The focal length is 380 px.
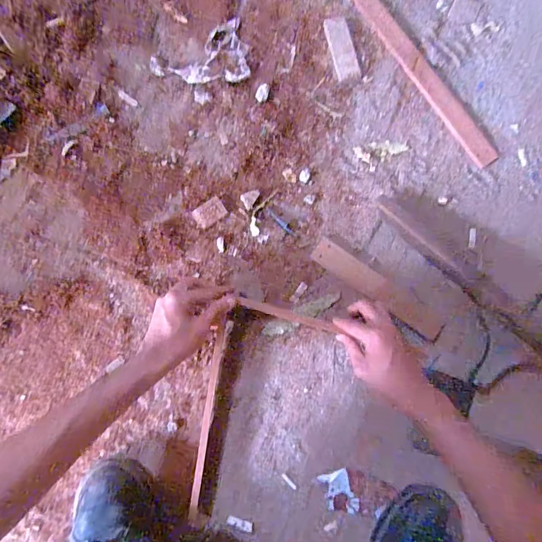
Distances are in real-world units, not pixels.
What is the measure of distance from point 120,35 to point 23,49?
0.142 meters

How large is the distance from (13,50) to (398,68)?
590 mm

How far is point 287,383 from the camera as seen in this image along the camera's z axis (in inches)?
21.24

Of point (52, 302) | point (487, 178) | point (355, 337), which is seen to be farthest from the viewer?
point (487, 178)

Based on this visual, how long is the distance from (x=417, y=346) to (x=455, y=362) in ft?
0.182

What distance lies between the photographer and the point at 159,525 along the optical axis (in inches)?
18.77

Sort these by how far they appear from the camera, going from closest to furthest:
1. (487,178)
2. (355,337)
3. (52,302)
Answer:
(355,337) → (52,302) → (487,178)

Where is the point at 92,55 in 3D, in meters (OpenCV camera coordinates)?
(-0.277, -0.334, 0.597)

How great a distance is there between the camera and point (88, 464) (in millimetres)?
511

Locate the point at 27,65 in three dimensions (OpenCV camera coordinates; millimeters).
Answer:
(-364, -307, 576)

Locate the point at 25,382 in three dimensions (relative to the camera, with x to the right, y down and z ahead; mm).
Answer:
(-339, 154, 532)

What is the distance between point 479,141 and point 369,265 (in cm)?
27.5

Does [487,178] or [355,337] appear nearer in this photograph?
[355,337]

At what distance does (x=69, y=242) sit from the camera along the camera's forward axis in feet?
1.845

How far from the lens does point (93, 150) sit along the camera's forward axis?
1.909ft

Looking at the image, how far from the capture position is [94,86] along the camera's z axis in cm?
58.9

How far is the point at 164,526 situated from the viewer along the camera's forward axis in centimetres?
47.8

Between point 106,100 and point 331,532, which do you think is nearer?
point 331,532

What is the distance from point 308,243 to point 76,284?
34.1 centimetres

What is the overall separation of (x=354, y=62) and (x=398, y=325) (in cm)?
41.6

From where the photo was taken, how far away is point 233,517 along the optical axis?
50.4cm

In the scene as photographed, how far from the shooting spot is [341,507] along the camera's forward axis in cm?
51.5
